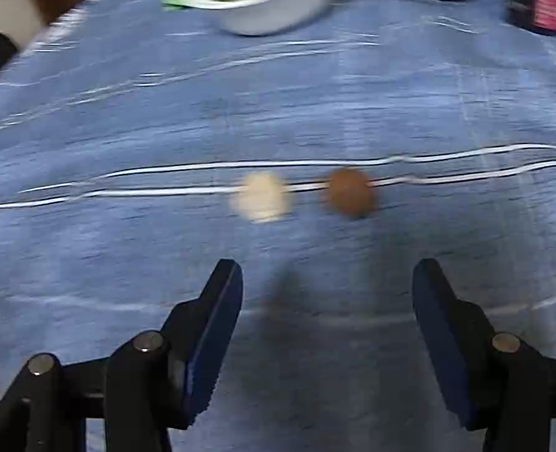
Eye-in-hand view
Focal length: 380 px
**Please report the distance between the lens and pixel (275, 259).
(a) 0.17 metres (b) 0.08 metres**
a

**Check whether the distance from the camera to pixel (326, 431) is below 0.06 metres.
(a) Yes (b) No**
b

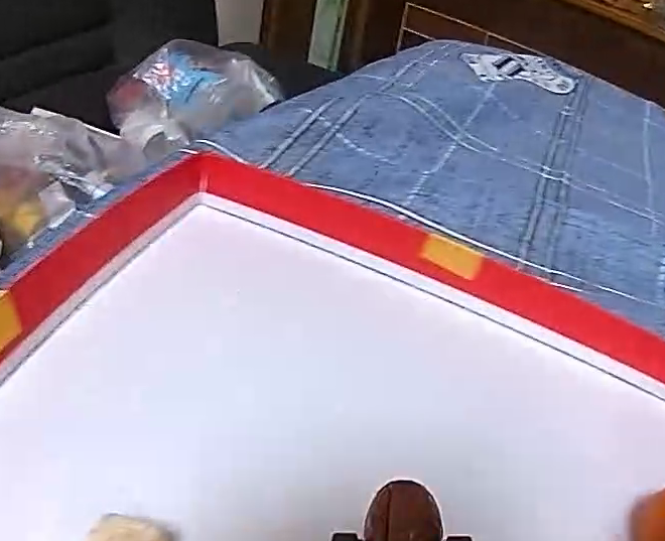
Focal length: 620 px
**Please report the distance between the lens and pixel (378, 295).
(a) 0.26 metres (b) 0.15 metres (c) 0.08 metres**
a

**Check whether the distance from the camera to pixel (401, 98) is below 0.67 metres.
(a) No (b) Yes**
b

